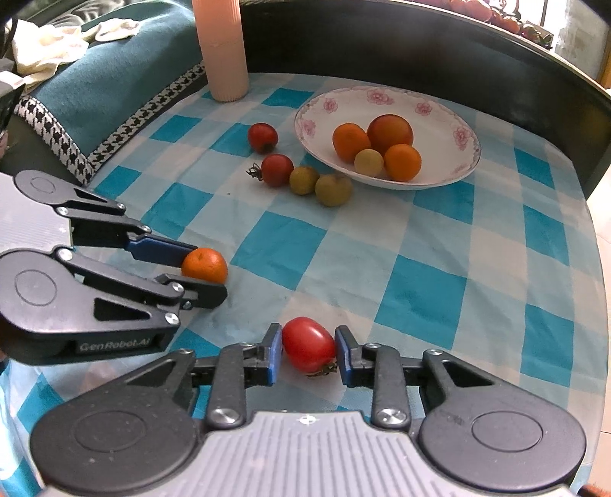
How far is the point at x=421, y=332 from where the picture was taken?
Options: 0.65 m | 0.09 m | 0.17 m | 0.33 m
0.17 m
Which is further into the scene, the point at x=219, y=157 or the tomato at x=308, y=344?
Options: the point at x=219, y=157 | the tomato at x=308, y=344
the point at x=219, y=157
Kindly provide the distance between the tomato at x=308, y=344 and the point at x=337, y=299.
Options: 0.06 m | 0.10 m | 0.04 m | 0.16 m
0.06 m
